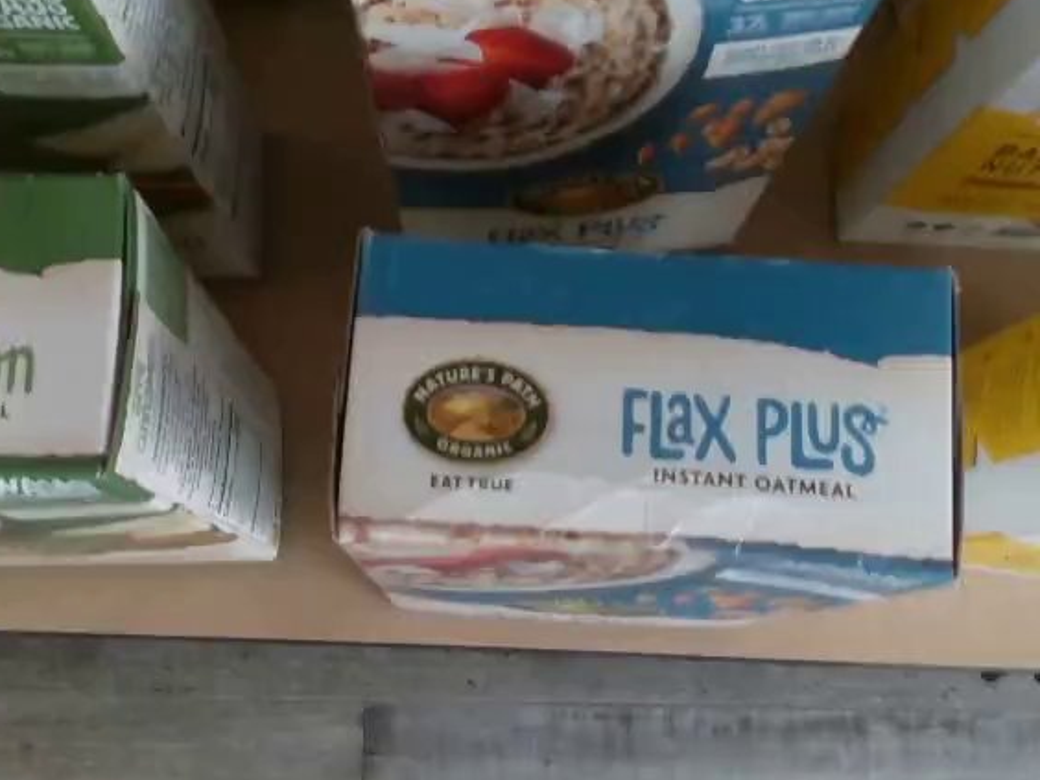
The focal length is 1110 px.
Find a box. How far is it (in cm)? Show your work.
Location: (590, 432)
Edges: (343, 419), (954, 456)
Size in the image = sqrt((954 - 343)^2 + (456 - 419)^2) = 612 px
Physical size: about 12.2 cm
Depth = focal length * physical size / size in the image = 1110 * 12.2 / 612 = 22.1 cm
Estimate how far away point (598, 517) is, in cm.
21.9
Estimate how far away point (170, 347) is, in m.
0.26
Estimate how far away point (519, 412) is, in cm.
22.2
